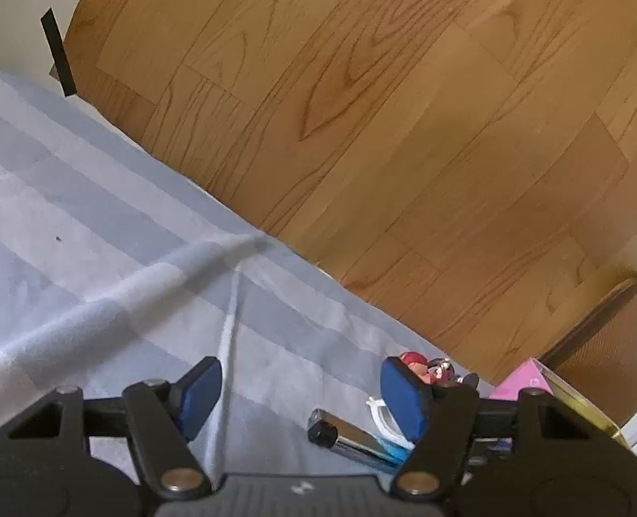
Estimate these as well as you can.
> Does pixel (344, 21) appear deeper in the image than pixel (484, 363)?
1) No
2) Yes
1
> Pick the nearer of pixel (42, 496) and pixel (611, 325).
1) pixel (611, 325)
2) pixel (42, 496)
2
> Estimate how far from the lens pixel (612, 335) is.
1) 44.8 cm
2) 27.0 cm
1
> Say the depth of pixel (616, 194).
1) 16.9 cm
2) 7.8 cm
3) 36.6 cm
3
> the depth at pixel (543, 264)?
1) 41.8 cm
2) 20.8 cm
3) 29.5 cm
1
